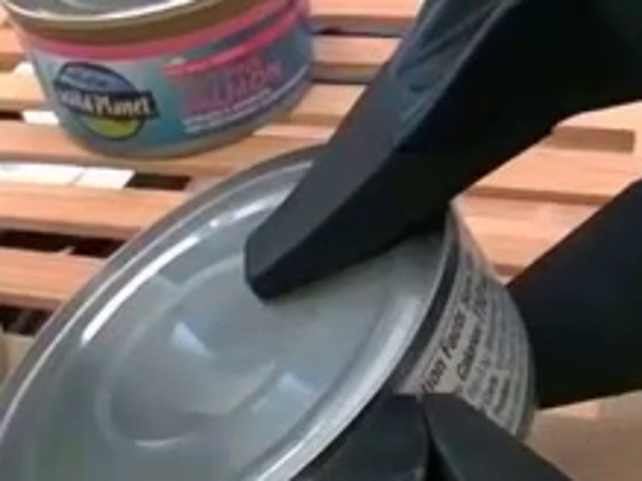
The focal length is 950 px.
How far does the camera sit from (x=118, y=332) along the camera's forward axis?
0.491ft

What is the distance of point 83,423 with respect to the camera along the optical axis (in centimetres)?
13.8

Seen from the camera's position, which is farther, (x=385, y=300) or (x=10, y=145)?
(x=10, y=145)

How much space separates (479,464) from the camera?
0.08m

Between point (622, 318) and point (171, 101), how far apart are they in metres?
0.14

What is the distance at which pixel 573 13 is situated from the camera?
11.0 centimetres

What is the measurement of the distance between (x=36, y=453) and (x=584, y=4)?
0.316 feet

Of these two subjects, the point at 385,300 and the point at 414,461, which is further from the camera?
the point at 385,300

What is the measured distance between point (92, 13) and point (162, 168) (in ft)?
0.15

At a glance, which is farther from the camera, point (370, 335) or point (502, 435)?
point (370, 335)

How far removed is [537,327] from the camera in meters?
0.15

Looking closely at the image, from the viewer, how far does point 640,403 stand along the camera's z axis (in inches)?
6.93

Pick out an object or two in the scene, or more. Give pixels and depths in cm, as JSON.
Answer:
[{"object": "pink label", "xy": [230, 74], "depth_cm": 25.2}, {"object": "silver-topped can", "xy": [221, 397], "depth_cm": 12.9}]

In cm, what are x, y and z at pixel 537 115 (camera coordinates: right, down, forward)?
(2.7, -1.5, 11.8)

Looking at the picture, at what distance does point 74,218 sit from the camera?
0.24m

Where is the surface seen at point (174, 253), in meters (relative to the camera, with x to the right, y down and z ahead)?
(-0.024, 0.002, 0.158)

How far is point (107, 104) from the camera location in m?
0.25

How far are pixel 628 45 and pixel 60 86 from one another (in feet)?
0.60
